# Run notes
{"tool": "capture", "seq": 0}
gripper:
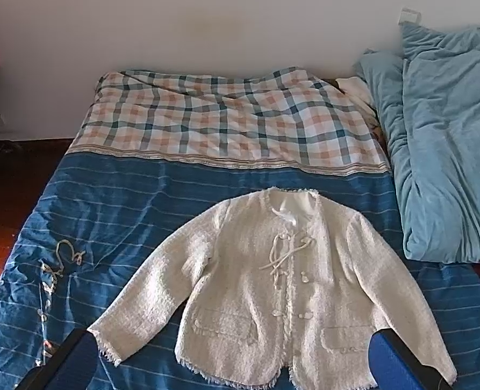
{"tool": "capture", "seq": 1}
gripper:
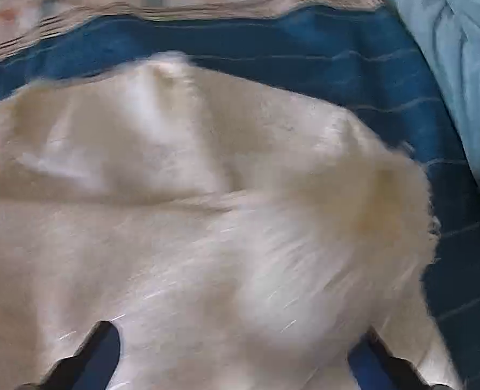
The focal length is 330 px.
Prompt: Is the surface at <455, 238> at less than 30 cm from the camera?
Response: Yes.

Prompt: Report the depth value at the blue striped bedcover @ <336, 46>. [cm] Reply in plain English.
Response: The blue striped bedcover @ <336, 46> sits about 28.1 cm away.

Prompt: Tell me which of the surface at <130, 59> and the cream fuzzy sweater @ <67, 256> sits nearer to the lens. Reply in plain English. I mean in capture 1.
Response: The cream fuzzy sweater @ <67, 256>, I think.

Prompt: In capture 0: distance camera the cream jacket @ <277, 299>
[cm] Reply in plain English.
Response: It's about 75.1 cm away.

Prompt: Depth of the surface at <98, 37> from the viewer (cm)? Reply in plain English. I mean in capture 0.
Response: It's 121.3 cm away.

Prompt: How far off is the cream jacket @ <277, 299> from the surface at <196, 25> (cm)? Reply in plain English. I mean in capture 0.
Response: About 104.6 cm.

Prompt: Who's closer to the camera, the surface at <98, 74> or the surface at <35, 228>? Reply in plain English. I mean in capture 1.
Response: That's the surface at <35, 228>.

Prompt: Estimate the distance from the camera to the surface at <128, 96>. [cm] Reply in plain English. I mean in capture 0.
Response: Roughly 123.3 cm.

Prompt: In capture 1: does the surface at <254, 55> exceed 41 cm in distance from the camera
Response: No.

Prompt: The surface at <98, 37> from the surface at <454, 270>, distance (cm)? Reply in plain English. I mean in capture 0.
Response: About 156.3 cm apart.

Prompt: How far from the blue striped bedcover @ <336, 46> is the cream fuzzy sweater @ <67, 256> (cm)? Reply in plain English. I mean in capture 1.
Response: It's about 28.2 cm.

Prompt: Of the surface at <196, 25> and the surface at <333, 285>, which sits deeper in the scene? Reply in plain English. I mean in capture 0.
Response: The surface at <196, 25> is farther.

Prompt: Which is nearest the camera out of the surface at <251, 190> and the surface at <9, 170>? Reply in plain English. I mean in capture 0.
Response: The surface at <251, 190>, by the look of it.

